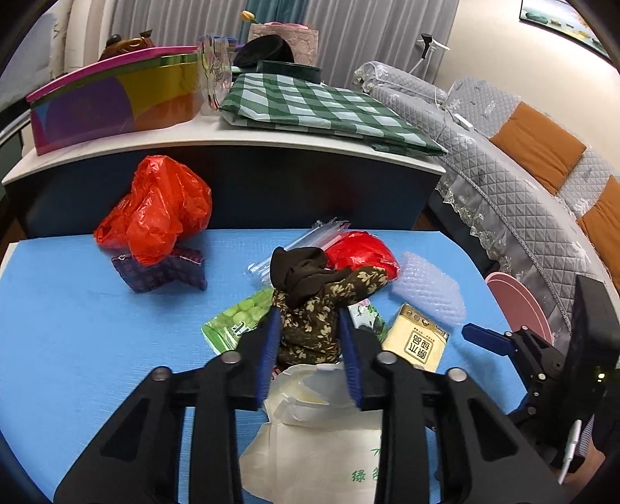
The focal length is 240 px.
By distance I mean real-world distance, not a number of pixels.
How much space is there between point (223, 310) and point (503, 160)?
991 millimetres

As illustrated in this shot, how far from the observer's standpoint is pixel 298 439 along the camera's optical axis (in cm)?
12.3

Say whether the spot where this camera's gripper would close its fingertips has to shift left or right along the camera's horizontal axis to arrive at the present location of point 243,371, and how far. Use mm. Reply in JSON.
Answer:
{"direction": "left", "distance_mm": 22}

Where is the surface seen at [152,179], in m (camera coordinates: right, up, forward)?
(-0.108, 0.050, 0.132)

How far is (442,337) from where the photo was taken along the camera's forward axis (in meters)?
0.17

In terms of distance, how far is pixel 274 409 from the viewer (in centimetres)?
12.0

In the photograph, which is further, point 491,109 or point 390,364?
point 491,109

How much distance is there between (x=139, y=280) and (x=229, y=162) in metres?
0.13

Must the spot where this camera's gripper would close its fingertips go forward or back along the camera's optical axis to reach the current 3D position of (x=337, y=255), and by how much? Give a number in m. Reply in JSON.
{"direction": "forward", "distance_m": 0.083}

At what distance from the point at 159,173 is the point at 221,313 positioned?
11.6cm

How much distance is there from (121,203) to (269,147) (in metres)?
0.15

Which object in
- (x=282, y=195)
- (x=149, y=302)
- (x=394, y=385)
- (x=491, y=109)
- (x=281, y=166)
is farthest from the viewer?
(x=491, y=109)

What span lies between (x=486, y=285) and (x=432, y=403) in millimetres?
301

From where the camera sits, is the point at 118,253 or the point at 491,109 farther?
the point at 491,109

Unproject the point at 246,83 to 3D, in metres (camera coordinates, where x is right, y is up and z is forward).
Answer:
(-0.091, 0.243, 0.270)

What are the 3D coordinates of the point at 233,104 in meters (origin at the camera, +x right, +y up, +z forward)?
(-0.069, 0.132, 0.174)

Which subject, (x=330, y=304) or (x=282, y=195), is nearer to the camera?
(x=330, y=304)

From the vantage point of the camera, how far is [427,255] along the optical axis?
0.28m

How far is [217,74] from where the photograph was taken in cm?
17.3

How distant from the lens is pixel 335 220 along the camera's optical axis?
0.24m

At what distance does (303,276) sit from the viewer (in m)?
0.12

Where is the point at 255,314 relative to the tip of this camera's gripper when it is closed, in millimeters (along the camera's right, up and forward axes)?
(-42, -13, 48)

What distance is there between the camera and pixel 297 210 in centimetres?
24.5

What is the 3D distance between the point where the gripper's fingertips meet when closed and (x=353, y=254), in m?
0.09

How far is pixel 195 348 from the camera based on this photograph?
15.5cm

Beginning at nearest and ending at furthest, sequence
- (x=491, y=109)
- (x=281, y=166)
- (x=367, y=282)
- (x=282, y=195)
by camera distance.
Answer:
(x=367, y=282) < (x=281, y=166) < (x=282, y=195) < (x=491, y=109)

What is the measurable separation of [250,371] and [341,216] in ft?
0.71
